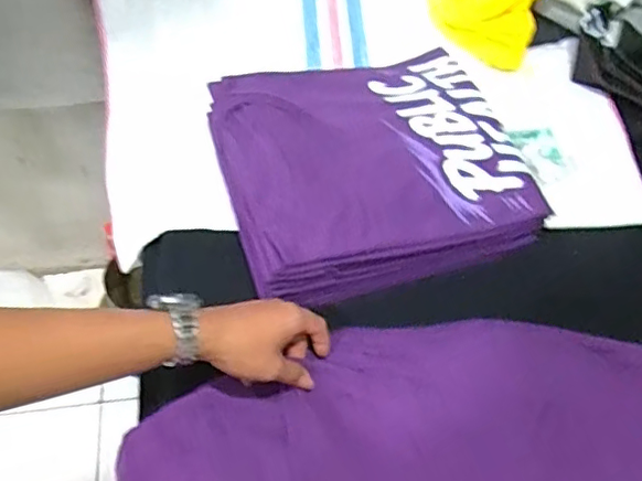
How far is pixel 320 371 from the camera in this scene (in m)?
0.627

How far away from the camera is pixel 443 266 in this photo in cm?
69.9

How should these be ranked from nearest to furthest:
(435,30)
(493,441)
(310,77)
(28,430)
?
(493,441)
(310,77)
(435,30)
(28,430)

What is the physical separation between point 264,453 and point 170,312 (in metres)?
0.187

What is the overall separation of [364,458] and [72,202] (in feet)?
3.495

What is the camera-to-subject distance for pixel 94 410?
4.645ft

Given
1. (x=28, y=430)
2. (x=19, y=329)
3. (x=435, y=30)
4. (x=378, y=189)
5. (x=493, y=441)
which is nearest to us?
(x=19, y=329)

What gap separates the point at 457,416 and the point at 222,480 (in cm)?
23.5

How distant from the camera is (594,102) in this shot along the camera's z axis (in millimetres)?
839

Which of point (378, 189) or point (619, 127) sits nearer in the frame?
point (378, 189)

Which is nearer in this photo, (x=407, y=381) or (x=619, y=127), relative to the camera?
(x=407, y=381)

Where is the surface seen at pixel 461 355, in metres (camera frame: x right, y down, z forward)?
(0.143, 0.117, 0.633)

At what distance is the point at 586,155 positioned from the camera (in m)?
0.814

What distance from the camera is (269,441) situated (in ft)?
1.984

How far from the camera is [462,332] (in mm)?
646

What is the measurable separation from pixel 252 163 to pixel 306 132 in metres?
0.070

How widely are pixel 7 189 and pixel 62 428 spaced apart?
54.2cm

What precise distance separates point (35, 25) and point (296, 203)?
0.672m

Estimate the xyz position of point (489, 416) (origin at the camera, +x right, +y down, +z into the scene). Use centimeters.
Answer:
(16.5, 17.2, 61.1)

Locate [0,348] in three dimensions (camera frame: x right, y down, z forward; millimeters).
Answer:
(-224, 75, 436)

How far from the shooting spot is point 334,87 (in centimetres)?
75.9

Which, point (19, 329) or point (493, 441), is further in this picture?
point (493, 441)

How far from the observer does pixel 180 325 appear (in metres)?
0.503
